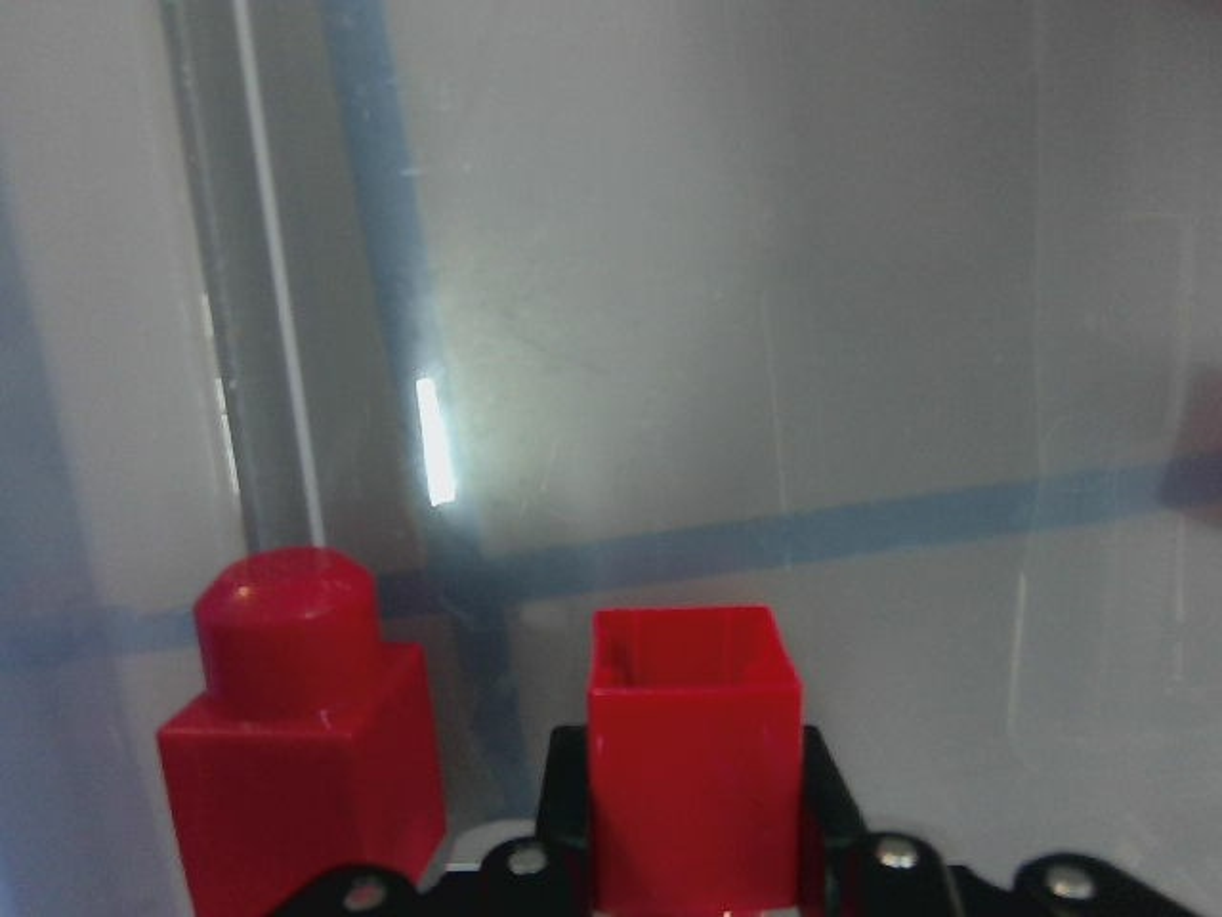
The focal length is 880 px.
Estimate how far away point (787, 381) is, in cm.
15.7
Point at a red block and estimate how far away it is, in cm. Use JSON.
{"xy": [692, 736], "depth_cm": 13.0}
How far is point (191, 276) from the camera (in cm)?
15.0
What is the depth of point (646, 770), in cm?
13.1
